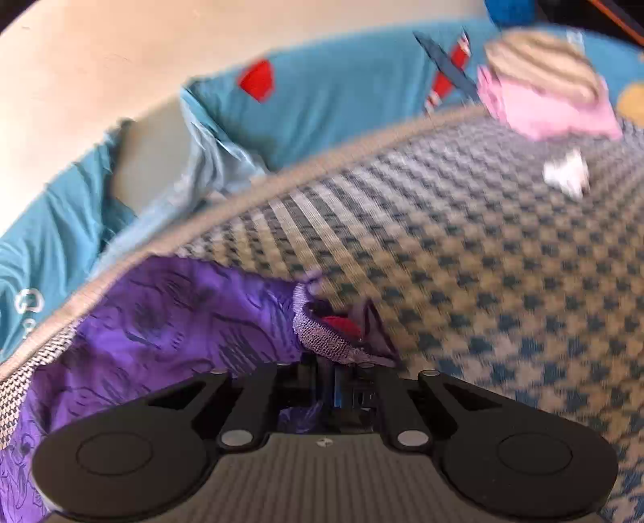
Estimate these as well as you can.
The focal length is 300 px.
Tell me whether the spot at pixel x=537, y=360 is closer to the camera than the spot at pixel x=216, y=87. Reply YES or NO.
YES
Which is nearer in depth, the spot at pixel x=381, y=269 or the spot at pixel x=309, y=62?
spot at pixel x=381, y=269
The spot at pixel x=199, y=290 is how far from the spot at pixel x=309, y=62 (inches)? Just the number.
12.6
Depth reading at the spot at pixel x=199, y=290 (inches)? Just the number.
7.7
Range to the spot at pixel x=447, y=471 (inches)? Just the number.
1.7
